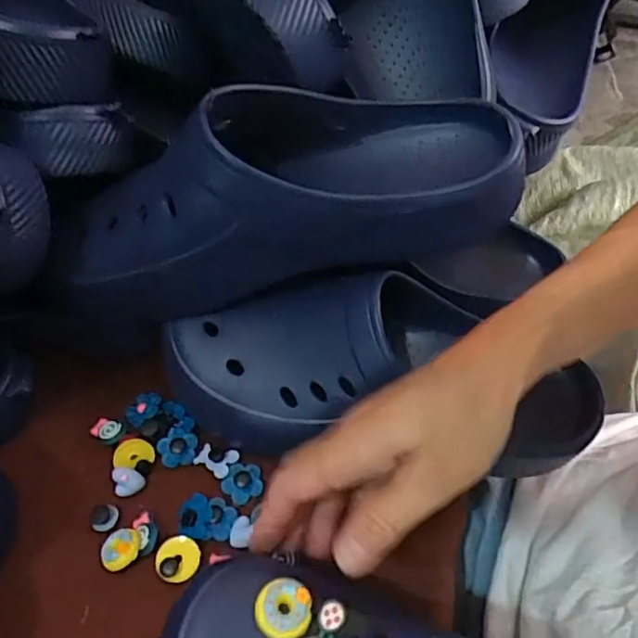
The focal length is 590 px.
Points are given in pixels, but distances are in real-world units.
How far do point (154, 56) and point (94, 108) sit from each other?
0.122 metres

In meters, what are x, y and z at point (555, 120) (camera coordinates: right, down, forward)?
(0.175, -0.148, 0.440)

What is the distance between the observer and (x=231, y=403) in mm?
353

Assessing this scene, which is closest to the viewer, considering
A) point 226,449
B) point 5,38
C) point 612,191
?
point 5,38

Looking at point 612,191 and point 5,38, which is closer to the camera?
point 5,38

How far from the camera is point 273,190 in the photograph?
296 millimetres

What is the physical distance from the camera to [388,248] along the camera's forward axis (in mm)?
328

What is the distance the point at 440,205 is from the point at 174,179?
140 mm

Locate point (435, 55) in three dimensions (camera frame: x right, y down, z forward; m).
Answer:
(0.080, -0.181, 0.406)

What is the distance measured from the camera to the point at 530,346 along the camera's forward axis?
0.258 meters

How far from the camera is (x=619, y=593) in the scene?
1.154 feet

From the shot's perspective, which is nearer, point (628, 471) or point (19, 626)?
point (19, 626)

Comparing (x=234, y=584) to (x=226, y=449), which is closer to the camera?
(x=234, y=584)

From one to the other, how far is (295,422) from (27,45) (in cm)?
25.1

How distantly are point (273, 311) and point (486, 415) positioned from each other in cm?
15.3

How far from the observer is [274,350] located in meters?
0.352

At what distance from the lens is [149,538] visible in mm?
341

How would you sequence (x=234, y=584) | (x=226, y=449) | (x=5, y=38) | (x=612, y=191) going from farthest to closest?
(x=612, y=191), (x=226, y=449), (x=5, y=38), (x=234, y=584)

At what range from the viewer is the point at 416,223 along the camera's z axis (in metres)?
0.315

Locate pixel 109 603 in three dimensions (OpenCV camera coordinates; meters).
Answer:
(-0.117, 0.159, 0.331)

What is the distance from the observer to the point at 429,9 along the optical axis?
0.405 meters

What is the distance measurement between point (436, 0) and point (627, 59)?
5.486 ft

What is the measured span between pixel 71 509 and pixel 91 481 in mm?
19
